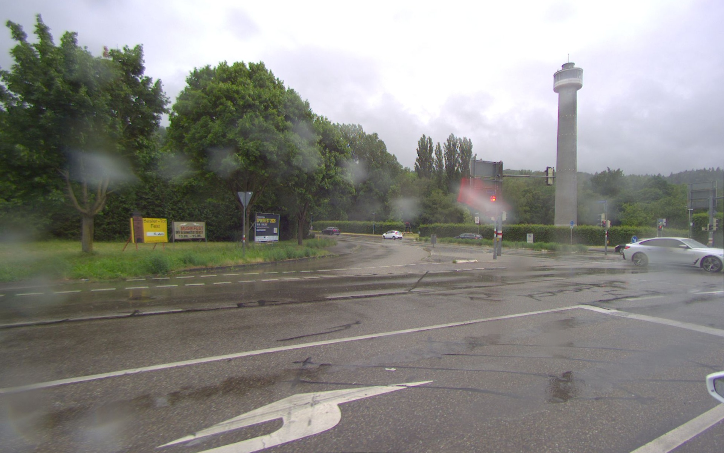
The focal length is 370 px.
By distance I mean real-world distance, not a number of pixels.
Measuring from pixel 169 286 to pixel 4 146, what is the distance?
7.84m

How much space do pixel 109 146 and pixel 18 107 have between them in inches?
116

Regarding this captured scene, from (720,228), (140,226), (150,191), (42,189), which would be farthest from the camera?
(720,228)

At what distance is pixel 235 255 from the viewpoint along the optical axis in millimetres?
16050

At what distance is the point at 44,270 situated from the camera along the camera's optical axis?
1077 cm

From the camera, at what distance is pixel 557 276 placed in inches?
508

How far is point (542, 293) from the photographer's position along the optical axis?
902 cm

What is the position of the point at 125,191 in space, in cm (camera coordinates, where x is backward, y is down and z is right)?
(-1699, -167, -1094)

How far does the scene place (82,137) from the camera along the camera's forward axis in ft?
46.6

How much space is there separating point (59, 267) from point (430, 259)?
14.3 m

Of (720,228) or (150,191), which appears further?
(720,228)

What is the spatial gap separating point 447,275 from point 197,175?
1627cm

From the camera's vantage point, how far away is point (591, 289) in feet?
31.8

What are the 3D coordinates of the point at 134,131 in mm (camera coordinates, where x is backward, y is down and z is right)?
(-17332, -4380, -10776)

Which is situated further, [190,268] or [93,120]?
[93,120]

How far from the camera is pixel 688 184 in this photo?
36.9 m

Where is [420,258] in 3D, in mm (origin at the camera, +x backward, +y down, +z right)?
(-19020, 1436, 2843)

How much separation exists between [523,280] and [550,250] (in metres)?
26.2

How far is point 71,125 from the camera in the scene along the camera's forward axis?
14.0 m

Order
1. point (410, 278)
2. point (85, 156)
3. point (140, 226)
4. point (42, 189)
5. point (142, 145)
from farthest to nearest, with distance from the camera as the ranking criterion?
point (140, 226) → point (142, 145) → point (85, 156) → point (42, 189) → point (410, 278)

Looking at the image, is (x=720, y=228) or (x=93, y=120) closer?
(x=93, y=120)

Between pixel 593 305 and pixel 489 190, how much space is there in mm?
14307

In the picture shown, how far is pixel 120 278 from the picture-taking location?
457 inches
